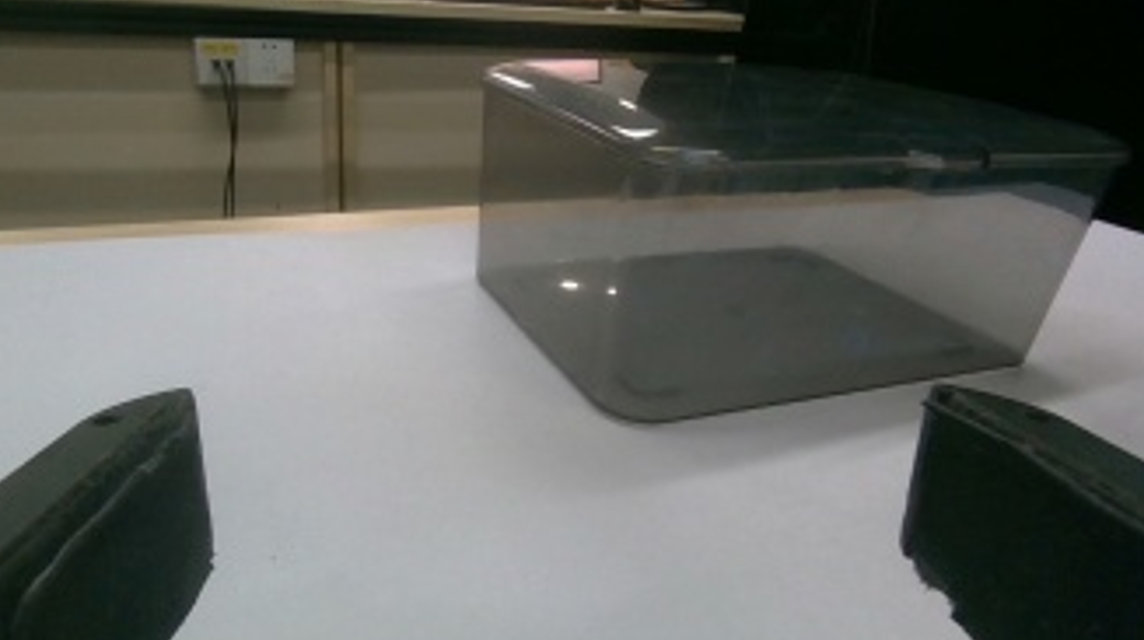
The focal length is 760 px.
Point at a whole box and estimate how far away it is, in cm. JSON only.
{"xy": [788, 250], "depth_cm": 26.0}
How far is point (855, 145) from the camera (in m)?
0.253
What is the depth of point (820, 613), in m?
0.204
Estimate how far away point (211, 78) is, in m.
1.335
